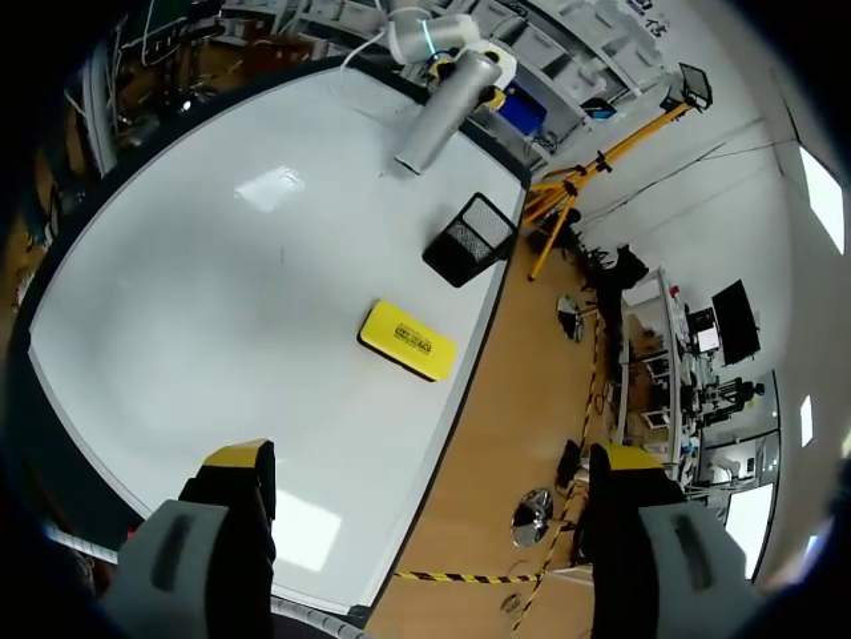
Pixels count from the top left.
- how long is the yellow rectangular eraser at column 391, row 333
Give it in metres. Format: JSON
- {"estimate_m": 0.109}
